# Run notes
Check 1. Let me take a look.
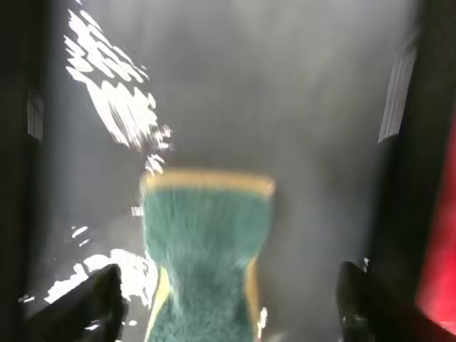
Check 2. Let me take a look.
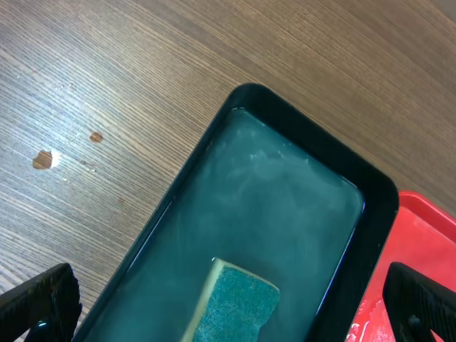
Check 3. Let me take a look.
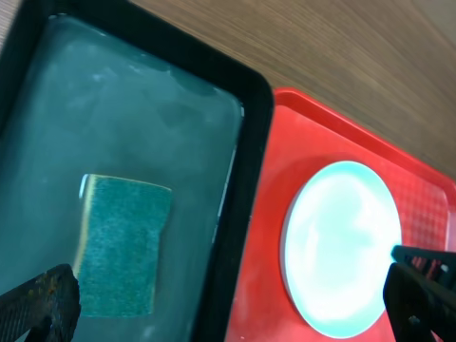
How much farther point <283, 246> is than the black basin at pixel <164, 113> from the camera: 4.5 centimeters.
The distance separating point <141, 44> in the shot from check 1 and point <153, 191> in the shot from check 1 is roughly 7.3 centimeters.
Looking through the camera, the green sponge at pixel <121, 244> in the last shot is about 20.5 centimeters away.
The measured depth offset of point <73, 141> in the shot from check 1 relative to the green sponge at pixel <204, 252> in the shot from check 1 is 2.3 centimeters.
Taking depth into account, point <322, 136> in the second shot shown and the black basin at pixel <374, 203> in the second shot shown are 9.3 centimeters apart.
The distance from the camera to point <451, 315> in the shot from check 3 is 6.6 centimeters.
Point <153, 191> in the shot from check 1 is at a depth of 13.1 centimeters.
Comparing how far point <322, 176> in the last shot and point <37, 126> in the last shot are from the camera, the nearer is point <37, 126> in the last shot.
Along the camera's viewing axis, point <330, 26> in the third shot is 36.7 centimeters out.
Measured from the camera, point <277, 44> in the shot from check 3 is 32.3 centimeters away.
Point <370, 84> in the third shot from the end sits 14.7 centimeters from the camera.
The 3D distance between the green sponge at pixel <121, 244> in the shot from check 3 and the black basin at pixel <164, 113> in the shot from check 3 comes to 11.0 centimeters.
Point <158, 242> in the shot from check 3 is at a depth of 22.3 centimeters.
